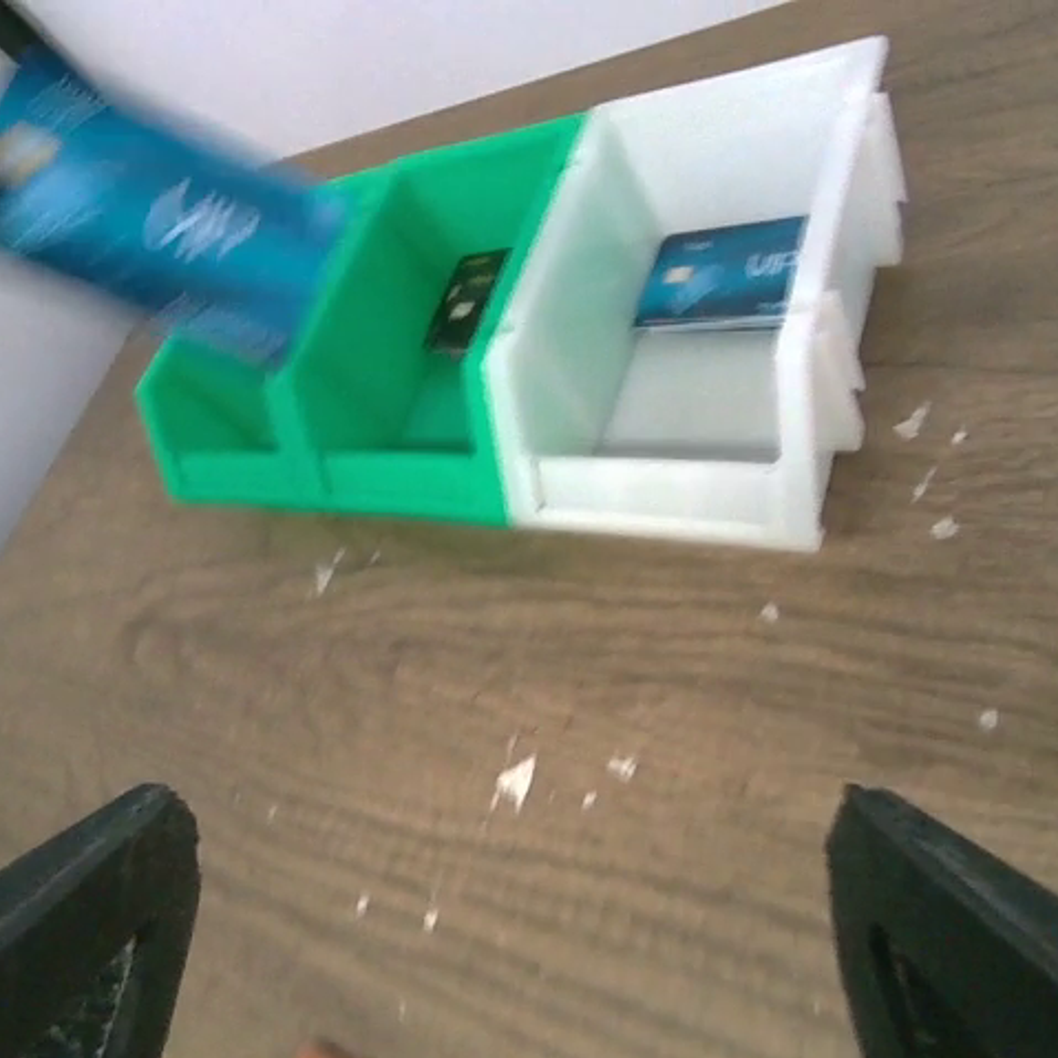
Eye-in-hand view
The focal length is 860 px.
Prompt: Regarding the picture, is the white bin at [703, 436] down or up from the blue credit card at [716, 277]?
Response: down

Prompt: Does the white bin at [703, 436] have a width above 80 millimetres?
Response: yes

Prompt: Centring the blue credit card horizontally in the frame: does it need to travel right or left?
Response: left

